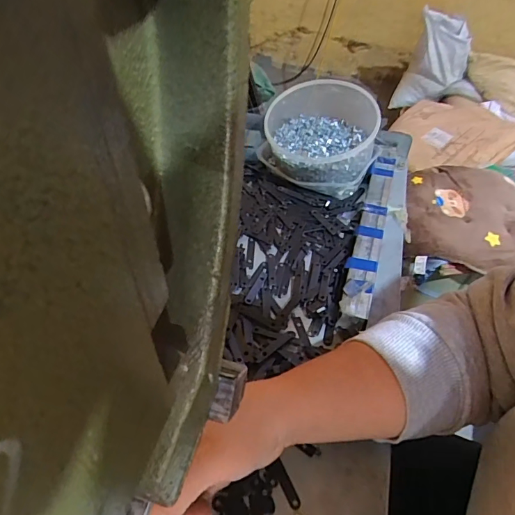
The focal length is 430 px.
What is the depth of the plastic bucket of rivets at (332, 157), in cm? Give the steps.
Opposite edges: (262, 127), (380, 127)
Physical span ≈ 16.6 cm
Span in pixels = 380 − 262 = 118 px
Distance from the camera = focal length × physical span ÷ span in pixels = 430 × 16.6 ÷ 118 = 60.5 cm
